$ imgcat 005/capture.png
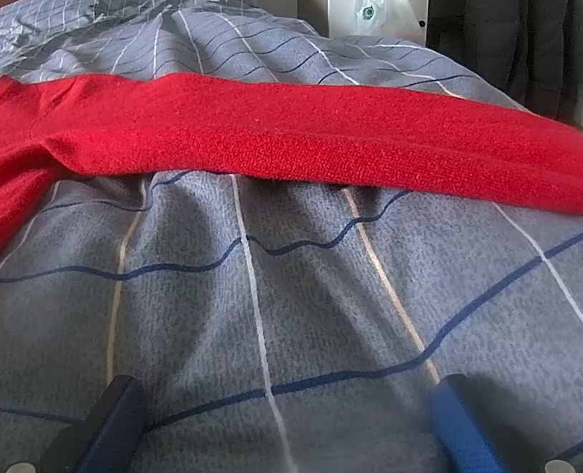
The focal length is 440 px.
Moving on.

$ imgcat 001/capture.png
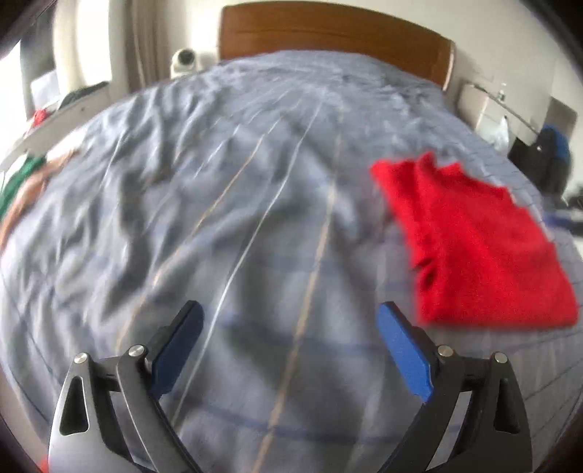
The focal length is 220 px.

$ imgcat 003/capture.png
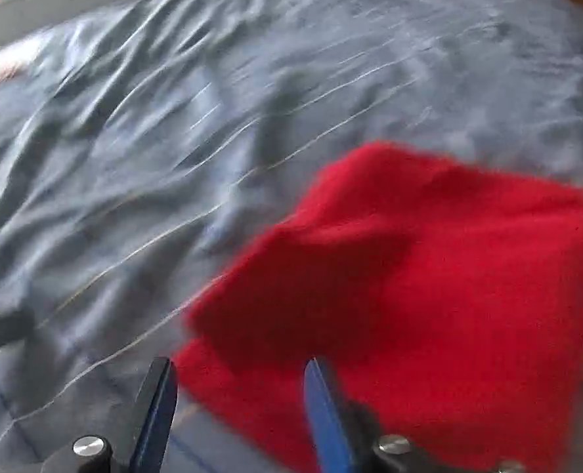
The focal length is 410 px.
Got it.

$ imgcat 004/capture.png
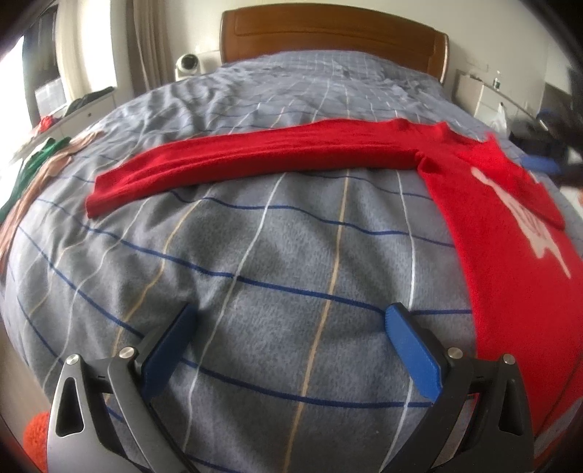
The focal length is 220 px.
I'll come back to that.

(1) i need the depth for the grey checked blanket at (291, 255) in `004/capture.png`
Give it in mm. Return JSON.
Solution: {"estimate_mm": 115}
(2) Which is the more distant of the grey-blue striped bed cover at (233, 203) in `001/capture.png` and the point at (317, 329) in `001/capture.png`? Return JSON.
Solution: {"estimate": "grey-blue striped bed cover at (233, 203) in `001/capture.png`"}
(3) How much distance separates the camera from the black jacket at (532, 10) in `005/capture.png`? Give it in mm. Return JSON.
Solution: {"estimate_mm": 1302}
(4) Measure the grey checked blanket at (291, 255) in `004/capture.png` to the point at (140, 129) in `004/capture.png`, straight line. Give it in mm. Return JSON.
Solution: {"estimate_mm": 356}
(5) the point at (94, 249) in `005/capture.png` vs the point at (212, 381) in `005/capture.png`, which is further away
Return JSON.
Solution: {"estimate": "point at (94, 249) in `005/capture.png`"}
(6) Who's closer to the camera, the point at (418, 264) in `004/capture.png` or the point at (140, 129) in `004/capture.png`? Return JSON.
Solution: {"estimate": "point at (418, 264) in `004/capture.png`"}
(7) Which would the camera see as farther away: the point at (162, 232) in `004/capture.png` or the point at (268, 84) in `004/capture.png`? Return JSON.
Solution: {"estimate": "point at (268, 84) in `004/capture.png`"}
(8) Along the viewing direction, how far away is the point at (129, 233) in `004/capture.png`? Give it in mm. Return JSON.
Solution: {"estimate_mm": 126}
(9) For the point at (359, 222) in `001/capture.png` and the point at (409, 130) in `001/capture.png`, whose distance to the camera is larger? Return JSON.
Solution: {"estimate": "point at (409, 130) in `001/capture.png`"}
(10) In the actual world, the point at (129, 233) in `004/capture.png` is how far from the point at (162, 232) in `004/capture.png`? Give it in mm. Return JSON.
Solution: {"estimate_mm": 31}
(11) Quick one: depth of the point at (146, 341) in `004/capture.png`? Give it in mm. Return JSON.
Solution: {"estimate_mm": 66}
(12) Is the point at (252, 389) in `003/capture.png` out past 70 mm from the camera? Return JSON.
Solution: {"estimate": true}
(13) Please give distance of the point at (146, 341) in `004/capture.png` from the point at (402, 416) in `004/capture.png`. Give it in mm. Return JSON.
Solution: {"estimate_mm": 108}
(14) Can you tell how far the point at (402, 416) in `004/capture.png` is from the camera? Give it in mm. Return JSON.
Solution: {"estimate_mm": 64}
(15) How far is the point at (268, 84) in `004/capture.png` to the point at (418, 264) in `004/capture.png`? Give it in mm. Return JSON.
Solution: {"estimate_mm": 593}
